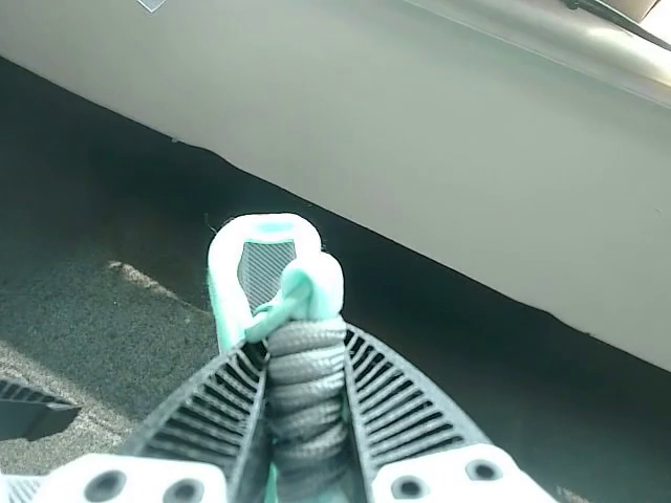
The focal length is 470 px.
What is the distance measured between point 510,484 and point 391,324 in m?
0.390

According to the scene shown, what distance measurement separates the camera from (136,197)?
505mm

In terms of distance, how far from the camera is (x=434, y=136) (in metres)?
0.424

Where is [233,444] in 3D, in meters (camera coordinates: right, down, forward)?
(-0.022, 0.036, 0.088)

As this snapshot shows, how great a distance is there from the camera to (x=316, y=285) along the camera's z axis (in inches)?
4.20

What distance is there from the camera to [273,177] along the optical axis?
54.9 cm

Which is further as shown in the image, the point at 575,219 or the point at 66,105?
the point at 66,105

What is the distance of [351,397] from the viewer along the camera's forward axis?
0.323 feet

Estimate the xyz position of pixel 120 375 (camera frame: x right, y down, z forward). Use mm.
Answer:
(-181, 97, 371)

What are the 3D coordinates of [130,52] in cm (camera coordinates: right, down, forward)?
(-24.1, -21.7, 51.7)

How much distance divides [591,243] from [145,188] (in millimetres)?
453

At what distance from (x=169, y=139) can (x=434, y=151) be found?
1.107 ft

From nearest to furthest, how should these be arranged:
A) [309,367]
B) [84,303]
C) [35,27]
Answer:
1. [309,367]
2. [84,303]
3. [35,27]

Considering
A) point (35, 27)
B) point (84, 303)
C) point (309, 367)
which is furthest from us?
point (35, 27)

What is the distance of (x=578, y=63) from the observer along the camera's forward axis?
0.330 m

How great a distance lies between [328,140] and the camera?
0.482 metres

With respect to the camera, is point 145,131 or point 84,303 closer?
point 84,303

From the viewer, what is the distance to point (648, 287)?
0.425 metres

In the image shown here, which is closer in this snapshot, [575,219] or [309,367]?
[309,367]

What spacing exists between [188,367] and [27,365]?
117 millimetres

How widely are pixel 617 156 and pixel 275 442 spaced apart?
14.14 inches

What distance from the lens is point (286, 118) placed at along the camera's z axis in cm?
48.6

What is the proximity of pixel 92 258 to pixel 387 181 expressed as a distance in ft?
0.952
